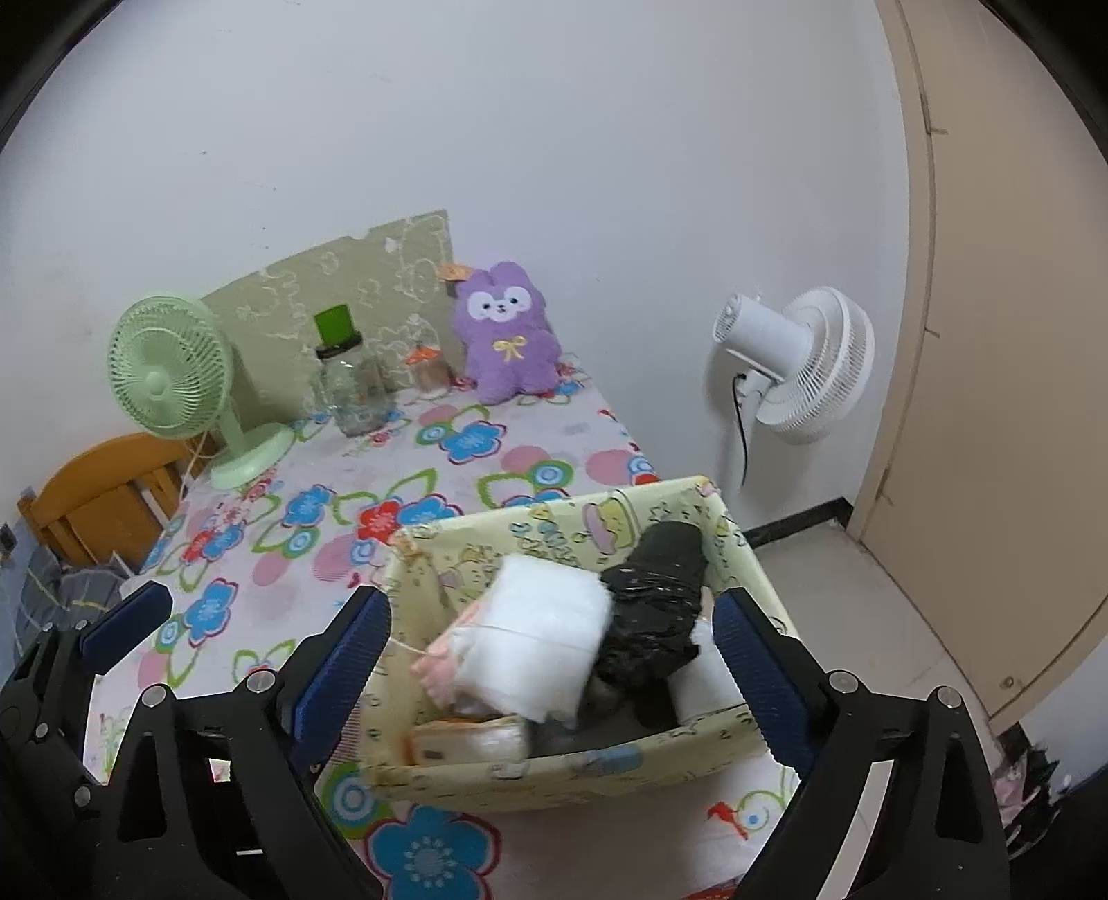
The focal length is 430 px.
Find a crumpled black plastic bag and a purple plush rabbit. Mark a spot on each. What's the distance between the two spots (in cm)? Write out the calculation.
Crumpled black plastic bag: pixel (651, 610), depth ≈ 19.5 cm
Purple plush rabbit: pixel (510, 333), depth ≈ 56.2 cm
Difference in the image plane ≈ 27.9 cm
Depth difference = 56.2 − 19.5 = 36.7 cm
Total distance = √(difference in the image plane² + depth difference²) = √(27.9² + 36.7²) = 46.1 cm
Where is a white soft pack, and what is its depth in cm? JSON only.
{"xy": [541, 624], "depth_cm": 20.3}
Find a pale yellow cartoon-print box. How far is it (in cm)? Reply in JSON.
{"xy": [555, 766], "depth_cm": 12.9}
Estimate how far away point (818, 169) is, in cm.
56.6
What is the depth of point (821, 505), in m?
1.16
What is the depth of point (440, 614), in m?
0.26
